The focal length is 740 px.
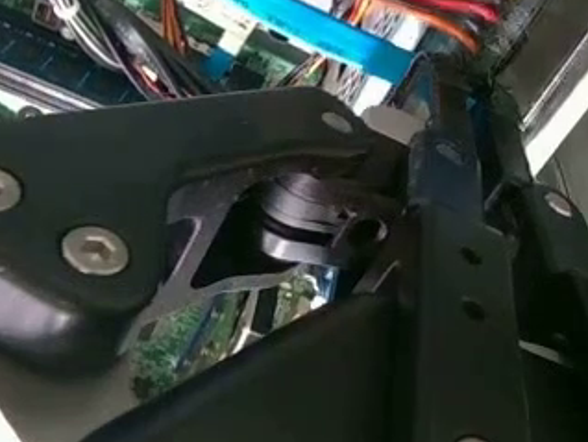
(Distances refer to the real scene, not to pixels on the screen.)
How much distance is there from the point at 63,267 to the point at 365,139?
0.176 ft

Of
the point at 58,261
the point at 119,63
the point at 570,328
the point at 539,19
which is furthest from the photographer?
the point at 119,63

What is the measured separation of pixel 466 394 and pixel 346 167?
0.047 m

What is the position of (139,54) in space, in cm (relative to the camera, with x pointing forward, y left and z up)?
(25.1, 5.1, 5.6)

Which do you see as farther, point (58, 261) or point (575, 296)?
point (575, 296)

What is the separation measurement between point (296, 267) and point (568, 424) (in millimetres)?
46

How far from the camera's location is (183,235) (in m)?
0.098

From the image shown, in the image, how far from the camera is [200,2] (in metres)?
0.251

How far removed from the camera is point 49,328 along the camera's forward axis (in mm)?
70

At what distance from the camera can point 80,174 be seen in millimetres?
82

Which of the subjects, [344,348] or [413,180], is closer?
[344,348]

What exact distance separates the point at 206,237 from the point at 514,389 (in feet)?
0.149

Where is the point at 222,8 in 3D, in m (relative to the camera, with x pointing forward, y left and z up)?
(0.252, 0.024, 0.073)

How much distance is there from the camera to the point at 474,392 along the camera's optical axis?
0.231 ft

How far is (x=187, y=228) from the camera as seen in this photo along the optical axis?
0.098 meters

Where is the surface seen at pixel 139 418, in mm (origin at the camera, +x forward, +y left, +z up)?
(66, 13, -16)

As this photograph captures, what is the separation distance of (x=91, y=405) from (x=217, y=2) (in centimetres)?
20.2

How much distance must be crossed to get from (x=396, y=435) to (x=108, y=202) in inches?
1.48

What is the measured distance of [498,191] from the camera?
126 millimetres

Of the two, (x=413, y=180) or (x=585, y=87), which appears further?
(x=585, y=87)

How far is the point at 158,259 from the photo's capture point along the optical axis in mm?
77

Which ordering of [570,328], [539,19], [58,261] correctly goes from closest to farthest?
1. [58,261]
2. [570,328]
3. [539,19]

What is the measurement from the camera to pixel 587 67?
147 millimetres
